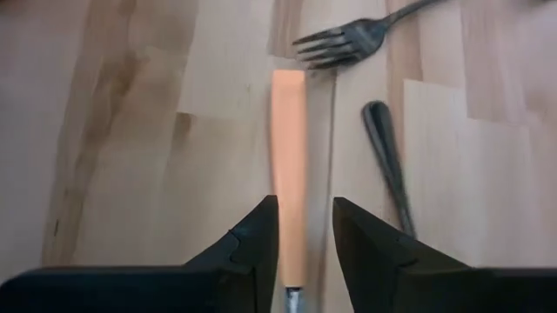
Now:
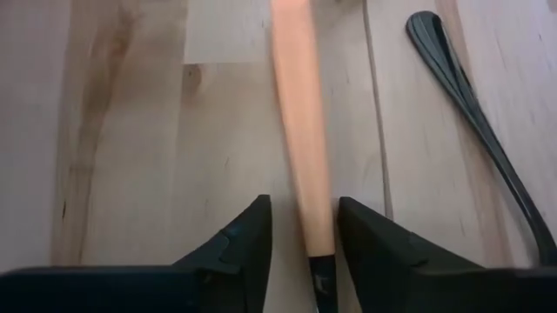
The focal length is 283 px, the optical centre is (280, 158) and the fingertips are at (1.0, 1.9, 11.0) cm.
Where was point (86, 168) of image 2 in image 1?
[80, 193]
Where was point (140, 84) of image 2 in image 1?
[138, 123]
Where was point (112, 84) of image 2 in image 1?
[112, 120]
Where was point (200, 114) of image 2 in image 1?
[188, 156]
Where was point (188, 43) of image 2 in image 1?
[183, 94]
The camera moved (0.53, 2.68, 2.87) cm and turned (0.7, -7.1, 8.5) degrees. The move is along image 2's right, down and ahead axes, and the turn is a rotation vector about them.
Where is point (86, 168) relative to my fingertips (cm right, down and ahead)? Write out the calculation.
Match in image 1: (80, 193)
Lens distortion: small
Corrected for the turn = (80, 193) rotated by (-0.7, 7.1, -8.5) degrees = (135, 218)
Parallax in y = 218 - 168 = 50 px
Pixels from centre = 218 - 158 = 60 px
Depth = (focal length * move down - pixels from centre * move ahead) / parallax = (283 * 2.68 - 60 * 2.87) / 50 = (758.44 - 172.2) / 50 = 586.24 / 50 = 11.7 cm
Right of the camera = (x - centre x) * depth / focal length = (86 - 280) * 11.7 / 283 = -8.0 cm
Down from the camera = (y - centre y) * depth / focal length = (168 - 158) * 11.7 / 283 = 0.4 cm
From the fingertips = (right, down, depth) - fingertips = (-8.0, 0.4, 11.7) - (1.0, 1.9, 11.0) = (-9.0, -1.5, 0.7) cm
Between the fingers? no
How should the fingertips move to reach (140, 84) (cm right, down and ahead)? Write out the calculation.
Match in image 1: (138, 123)
Lens distortion: small
Corrected for the turn = (138, 123) rotated by (-0.7, 7.1, -8.5) degrees = (176, 146)
Parallax in y = 146 - 84 = 62 px
Pixels from centre = 146 - 158 = -12 px
Depth = (focal length * move down - pixels from centre * move ahead) / parallax = (283 * 2.68 - (-12) * 2.87) / 62 = (758.44 - (-34.44)) / 62 = 792.88 / 62 = 12.8 cm
Right of the camera = (x - centre x) * depth / focal length = (140 - 280) * 12.8 / 283 = -6.3 cm
Down from the camera = (y - centre y) * depth / focal length = (84 - 158) * 12.8 / 283 = -3.3 cm
From the fingertips = (right, down, depth) - fingertips = (-6.3, -3.3, 12.8) - (1.0, 1.9, 11.0) = (-7.3, -5.2, 1.8) cm
Between the fingers? no
